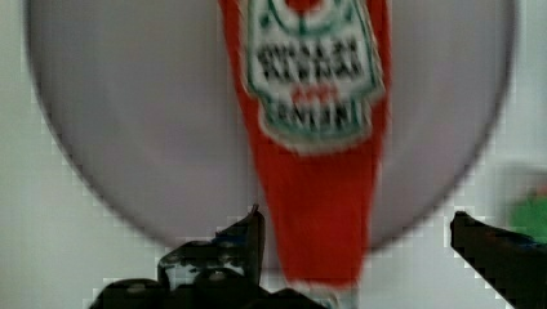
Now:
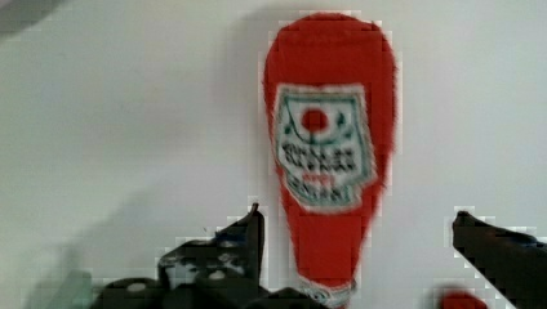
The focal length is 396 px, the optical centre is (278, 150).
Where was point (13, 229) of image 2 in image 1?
out of view
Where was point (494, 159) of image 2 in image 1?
out of view
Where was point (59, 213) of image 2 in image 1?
out of view
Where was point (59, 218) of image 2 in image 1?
out of view
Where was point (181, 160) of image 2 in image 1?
out of view
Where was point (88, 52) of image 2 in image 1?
out of view
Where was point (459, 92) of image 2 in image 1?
out of view
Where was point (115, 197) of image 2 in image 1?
out of view
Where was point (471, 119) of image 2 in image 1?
out of view
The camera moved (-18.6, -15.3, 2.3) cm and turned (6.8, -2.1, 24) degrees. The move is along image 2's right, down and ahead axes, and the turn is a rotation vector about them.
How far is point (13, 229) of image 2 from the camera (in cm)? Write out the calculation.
In image 1: out of view, so can't triangulate
Depth by eye: about 23.1 cm
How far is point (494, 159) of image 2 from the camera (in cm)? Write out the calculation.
In image 1: out of view, so can't triangulate
Depth by eye: about 21.7 cm
